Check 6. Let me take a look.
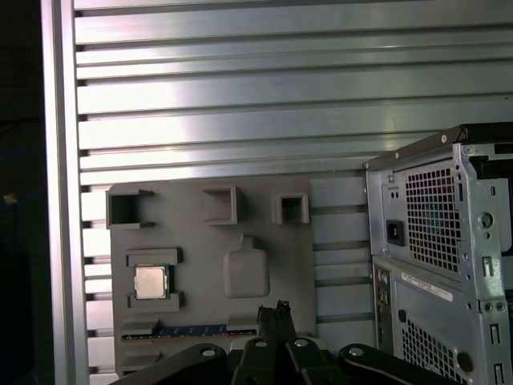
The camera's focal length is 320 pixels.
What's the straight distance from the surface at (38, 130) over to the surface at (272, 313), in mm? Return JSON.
{"answer_mm": 1385}
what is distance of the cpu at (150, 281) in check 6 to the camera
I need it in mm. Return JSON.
{"answer_mm": 328}
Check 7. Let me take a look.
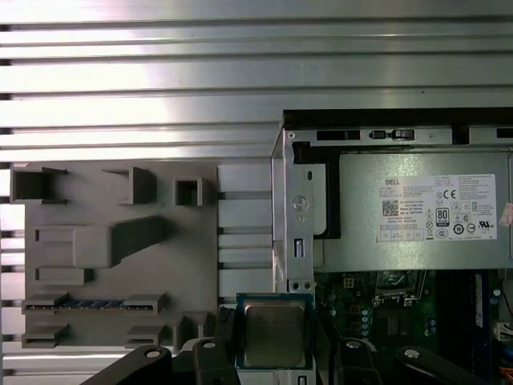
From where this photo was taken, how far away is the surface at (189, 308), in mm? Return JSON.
{"answer_mm": 356}
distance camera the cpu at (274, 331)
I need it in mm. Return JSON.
{"answer_mm": 148}
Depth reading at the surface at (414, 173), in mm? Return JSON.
{"answer_mm": 204}
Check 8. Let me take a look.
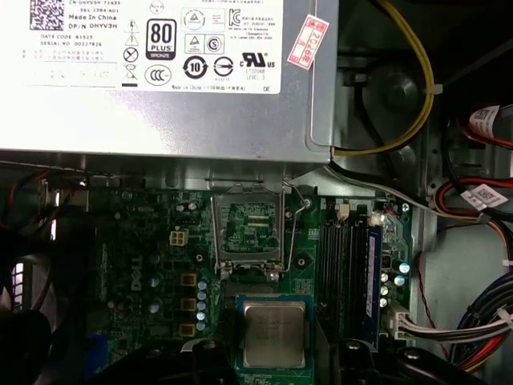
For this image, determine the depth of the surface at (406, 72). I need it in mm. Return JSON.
{"answer_mm": 243}
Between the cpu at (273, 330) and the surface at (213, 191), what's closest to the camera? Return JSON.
{"answer": "cpu at (273, 330)"}
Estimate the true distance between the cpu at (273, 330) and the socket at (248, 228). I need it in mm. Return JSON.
{"answer_mm": 93}
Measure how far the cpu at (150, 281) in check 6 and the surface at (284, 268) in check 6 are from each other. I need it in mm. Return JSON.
{"answer_mm": 142}
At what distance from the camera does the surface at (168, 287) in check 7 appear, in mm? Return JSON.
{"answer_mm": 356}
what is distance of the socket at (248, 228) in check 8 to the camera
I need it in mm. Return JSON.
{"answer_mm": 234}
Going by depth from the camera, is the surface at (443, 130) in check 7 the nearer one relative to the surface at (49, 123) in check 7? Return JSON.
{"answer": true}
